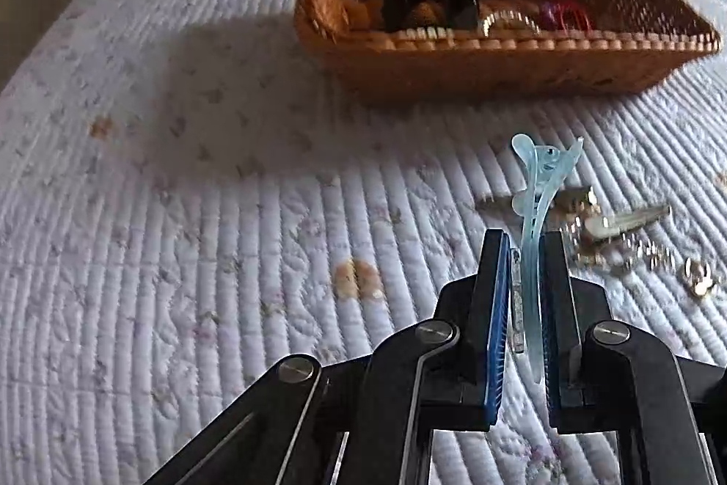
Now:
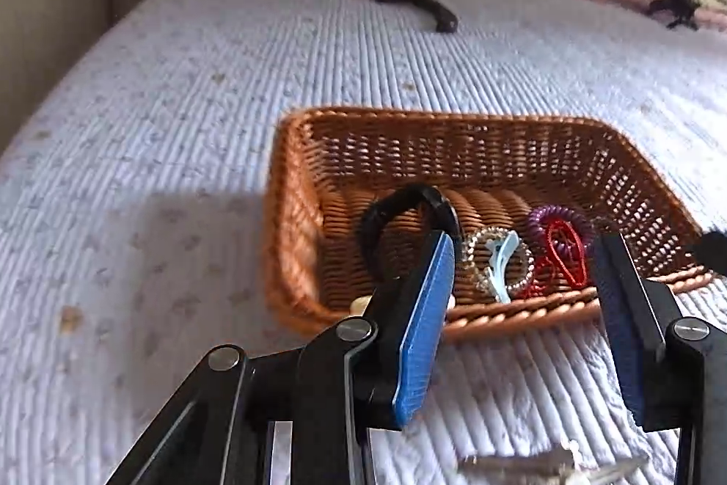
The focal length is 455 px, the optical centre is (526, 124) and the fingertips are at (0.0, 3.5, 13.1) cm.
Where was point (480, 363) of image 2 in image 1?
[497, 120]
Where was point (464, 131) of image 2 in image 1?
out of view
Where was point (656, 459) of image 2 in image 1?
[676, 217]
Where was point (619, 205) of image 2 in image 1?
[625, 7]
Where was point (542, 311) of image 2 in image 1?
[552, 43]
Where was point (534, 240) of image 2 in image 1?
[546, 24]
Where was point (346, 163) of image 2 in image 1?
out of view
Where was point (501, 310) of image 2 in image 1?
[512, 37]
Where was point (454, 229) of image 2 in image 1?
[472, 3]
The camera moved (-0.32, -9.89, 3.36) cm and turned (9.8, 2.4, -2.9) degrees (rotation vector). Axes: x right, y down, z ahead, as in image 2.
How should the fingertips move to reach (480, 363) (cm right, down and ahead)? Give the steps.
Same point in image 1: (497, 120)
Lens distortion: too large to triangulate
Depth by eye ≈ 24.7 cm
Right of the camera ≈ -2.8 cm
Down from the camera ≈ 14.5 cm
From the fingertips = (right, down, depth) − fingertips = (-2.8, 14.5, 24.7) − (0.0, 3.5, 13.1) = (-2.8, 11.0, 11.6) cm
Between the fingers? no
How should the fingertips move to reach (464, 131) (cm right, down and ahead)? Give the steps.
Same point in image 1: out of view, so can't triangulate
Depth by eye ≈ 36.0 cm
Right of the camera = (x − centre x) × depth ÷ focal length = (464 − 526) × 36.0 ÷ 455 = -4.9 cm
Down from the camera = (y − centre y) × depth ÷ focal length = (131 − 124) × 36.0 ÷ 455 = 0.6 cm
From the fingertips = (right, down, depth) − fingertips = (-4.9, 0.6, 36.0) − (0.0, 3.5, 13.1) = (-4.9, -2.9, 22.9) cm
Between the fingers? no
